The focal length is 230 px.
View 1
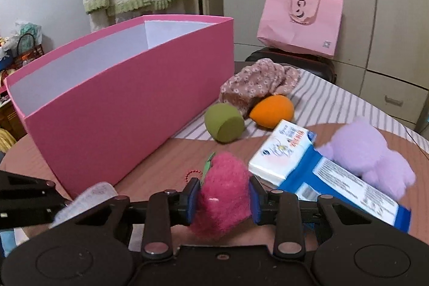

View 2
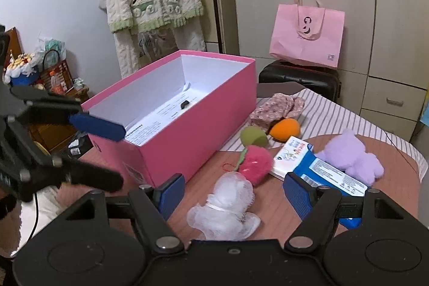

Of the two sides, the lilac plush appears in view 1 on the right.
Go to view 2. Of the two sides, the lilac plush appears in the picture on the right.
